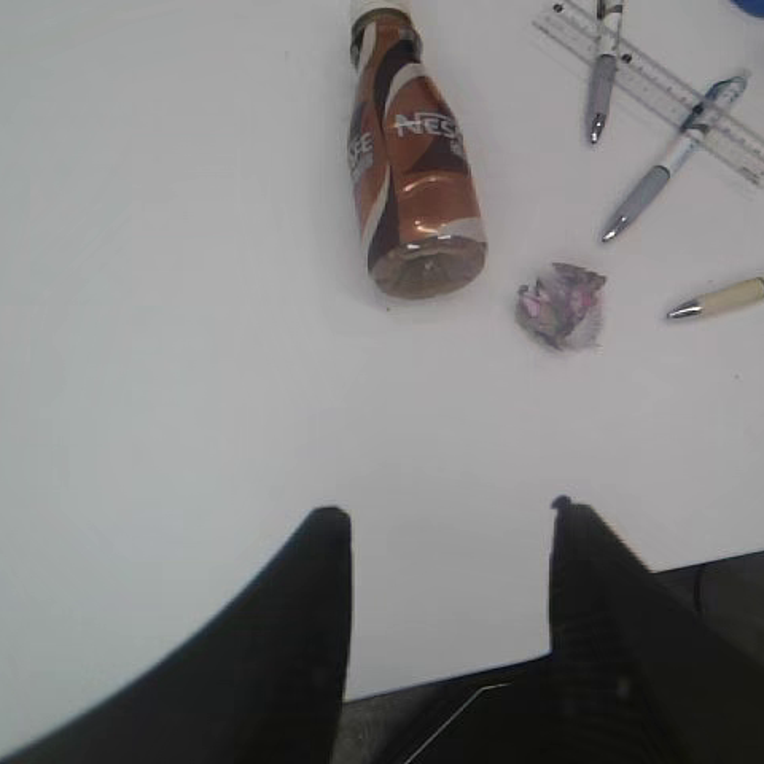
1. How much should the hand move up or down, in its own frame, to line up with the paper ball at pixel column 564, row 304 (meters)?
0.040 m down.
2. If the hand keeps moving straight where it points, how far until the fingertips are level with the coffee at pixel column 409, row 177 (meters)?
0.253 m.
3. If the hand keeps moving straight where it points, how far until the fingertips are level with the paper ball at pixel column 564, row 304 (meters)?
0.260 m.
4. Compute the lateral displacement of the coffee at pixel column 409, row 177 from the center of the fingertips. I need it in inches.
0.7 in to the left.
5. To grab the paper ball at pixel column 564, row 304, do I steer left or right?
Right.
